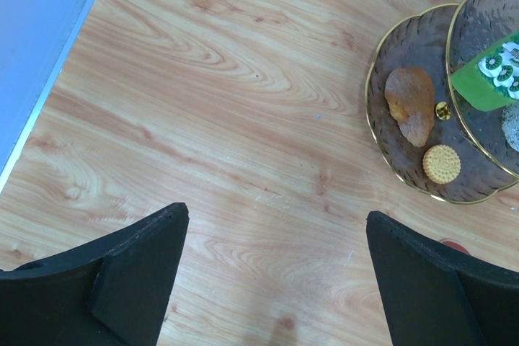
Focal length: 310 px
1. Is the brown pastry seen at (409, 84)'s center x pixel coordinate greater than the green cake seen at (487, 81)'s?
No
2. The brown pastry would vanish from the frame earliest under a pan in which direction, left or right?
Left
3. If the camera moved only as far as the brown pastry is away, would it still fall short of the green cake?
No
4. Would a person facing the camera need to reach to their right to get the green cake?
No
5. Making a collage where they overlap and the real depth order is kept, which of the brown pastry or the green cake goes in front?
The green cake
